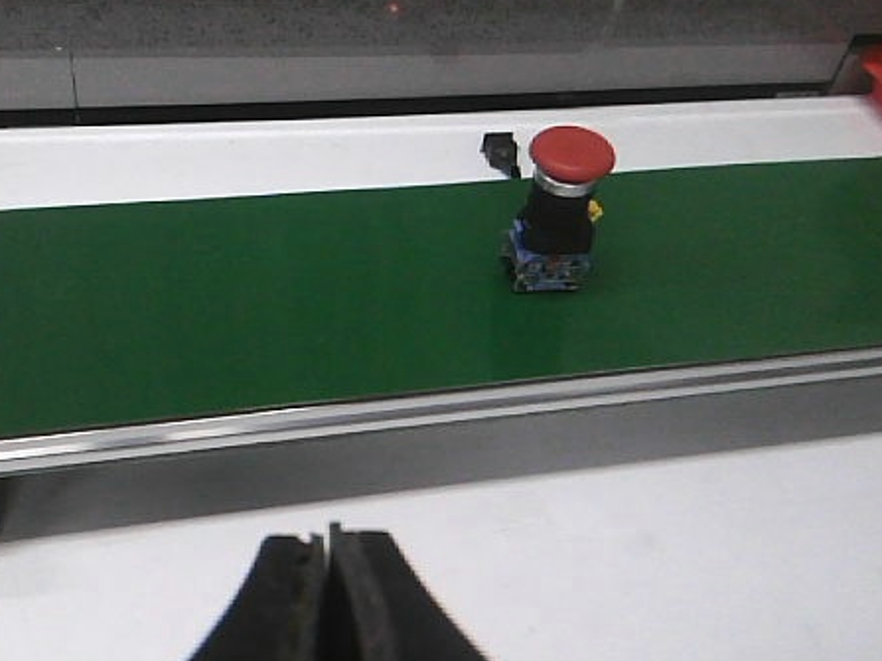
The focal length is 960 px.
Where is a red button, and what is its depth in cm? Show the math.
Position in the image: (571, 152)
Edges: (531, 155), (614, 155)
Size in pixels = 614 - 531 = 83 px
Actual size ≈ 3.6 cm
Distance = focal length · actual size / size in pixels = 960 · 3.6 / 83 = 41.6 cm
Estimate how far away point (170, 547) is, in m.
0.439
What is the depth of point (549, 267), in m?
0.458
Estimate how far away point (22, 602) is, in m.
0.415
